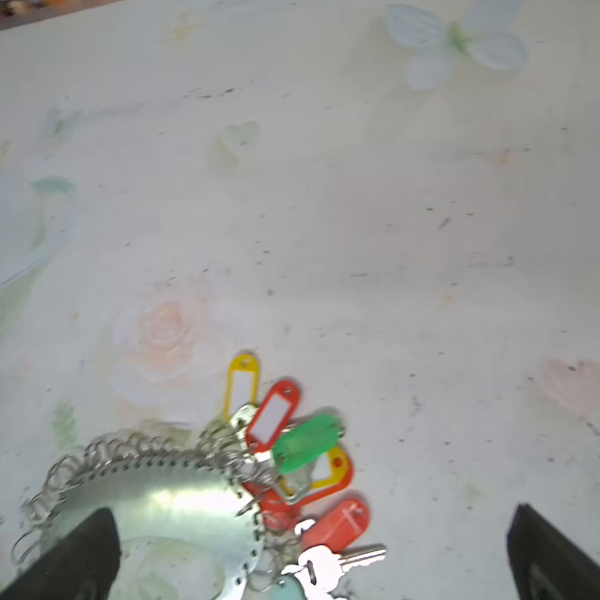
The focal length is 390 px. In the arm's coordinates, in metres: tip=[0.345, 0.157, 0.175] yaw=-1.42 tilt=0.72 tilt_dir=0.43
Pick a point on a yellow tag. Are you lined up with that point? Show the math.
Yellow tag: at (243, 385)
Spot straight below the gripper: (370, 446)
Error right in the image ≈ -0.090 m
Error up in the image ≈ 0.038 m
Image right, in the arm's axes = (cos(yaw), sin(yaw)) = (cos(-1.42), sin(-1.42)) = (0.150, -0.989)
Image up, in the arm's axes = (-sin(yaw), cos(yaw)) = (0.989, 0.150)
Move = error right * image right + error up * image up = -0.090 * (0.150, -0.989) + 0.038 * (0.989, 0.150) = (0.024, 0.095) m
Goal = tip + move = (0.345, 0.157) + (0.024, 0.095) = (0.369, 0.252) m
Distance to move = sqrt(0.024^2 + 0.095^2) = 0.098 m
Lined up (within 0.02 m)? 0.098 >= 0.02, so no
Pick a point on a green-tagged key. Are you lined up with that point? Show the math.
Green-tagged key: at (317, 434)
Spot straight below the gripper: (370, 446)
Error right in the image ≈ -0.034 m
Error up in the image ≈ 0.007 m
Image right, in the arm's axes = (cos(yaw), sin(yaw)) = (cos(-1.42), sin(-1.42)) = (0.150, -0.989)
Image up, in the arm's axes = (-sin(yaw), cos(yaw)) = (0.989, 0.150)
Move = error right * image right + error up * image up = -0.034 * (0.150, -0.989) + 0.007 * (0.989, 0.150) = (0.002, 0.035) m
Goal = tip + move = (0.345, 0.157) + (0.002, 0.035) = (0.347, 0.192) m
Distance to move = sqrt(0.002^2 + 0.035^2) = 0.035 m
Lined up (within 0.02 m)? 0.035 >= 0.02, so no
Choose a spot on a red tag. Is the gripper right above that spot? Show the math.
Red tag: at (282, 399)
Spot straight below the gripper: (370, 446)
Error right in the image ≈ -0.060 m
Error up in the image ≈ 0.028 m
Image right, in the arm's axes = (cos(yaw), sin(yaw)) = (cos(-1.42), sin(-1.42)) = (0.150, -0.989)
Image up, in the arm's axes = (-sin(yaw), cos(yaw)) = (0.989, 0.150)
Move = error right * image right + error up * image up = -0.060 * (0.150, -0.989) + 0.028 * (0.989, 0.150) = (0.019, 0.064) m
Goal = tip + move = (0.345, 0.157) + (0.019, 0.064) = (0.364, 0.221) m
Distance to move = sqrt(0.019^2 + 0.064^2) = 0.067 m
Lined up (within 0.02 m)? 0.067 >= 0.02, so no
